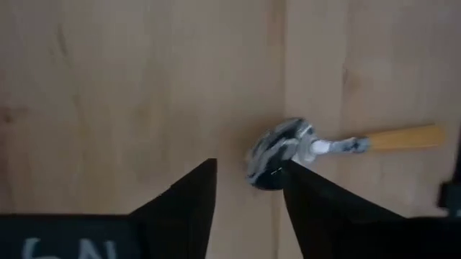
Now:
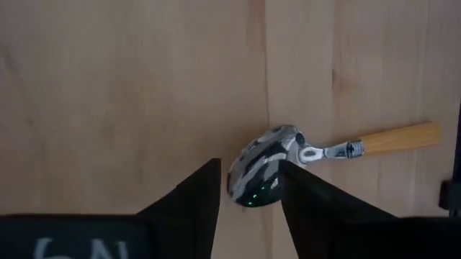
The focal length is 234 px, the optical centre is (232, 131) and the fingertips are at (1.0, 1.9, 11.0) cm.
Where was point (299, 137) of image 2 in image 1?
[309, 130]
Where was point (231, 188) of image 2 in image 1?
[248, 174]
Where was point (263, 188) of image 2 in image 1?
[275, 172]
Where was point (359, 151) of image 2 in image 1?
[363, 147]
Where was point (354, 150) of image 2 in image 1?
[359, 146]
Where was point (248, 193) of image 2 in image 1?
[262, 178]
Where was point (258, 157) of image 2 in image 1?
[272, 146]
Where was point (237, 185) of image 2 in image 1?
[252, 170]
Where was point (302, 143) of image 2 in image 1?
[312, 136]
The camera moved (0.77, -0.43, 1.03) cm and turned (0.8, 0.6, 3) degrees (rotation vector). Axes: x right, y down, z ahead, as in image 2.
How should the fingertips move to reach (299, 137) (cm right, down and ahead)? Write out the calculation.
Match in image 1: (309, 130)
Lens distortion: small
Corrected for the turn = (309, 130) rotated by (-0.8, -0.6, -3) degrees = (306, 129)
Parallax in y = 129 - 137 = -8 px, too small to triangulate
Depth by eye ≈ 11.9 cm
Right of the camera = (x - centre x) × depth / focal length = (299 - 232) × 11.9 / 234 = 3.4 cm
Down from the camera = (y - centre y) × depth / focal length = (137 - 131) × 11.9 / 234 = 0.3 cm
Offset = (right, down, depth) - fingertips = (3.4, 0.3, 11.9) - (1.0, 1.9, 11.0) = (2.4, -1.6, 0.9) cm
Is that point where the fingertips would close? maybe
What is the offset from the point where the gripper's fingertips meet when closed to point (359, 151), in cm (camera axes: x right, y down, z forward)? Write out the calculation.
Match in image 1: (363, 147)
Lens distortion: small
Corrected for the turn = (363, 147) rotated by (-0.8, -0.6, -3) degrees = (361, 143)
Parallax in y = 143 - 151 = -8 px, too small to triangulate
Depth by eye ≈ 13.8 cm
Right of the camera = (x - centre x) × depth / focal length = (359 - 232) × 13.8 / 234 = 7.5 cm
Down from the camera = (y - centre y) × depth / focal length = (151 - 131) × 13.8 / 234 = 1.2 cm
Offset = (right, down, depth) - fingertips = (7.5, 1.2, 13.8) - (1.0, 1.9, 11.0) = (6.5, -0.7, 2.8) cm
Is that point where the fingertips would close? no
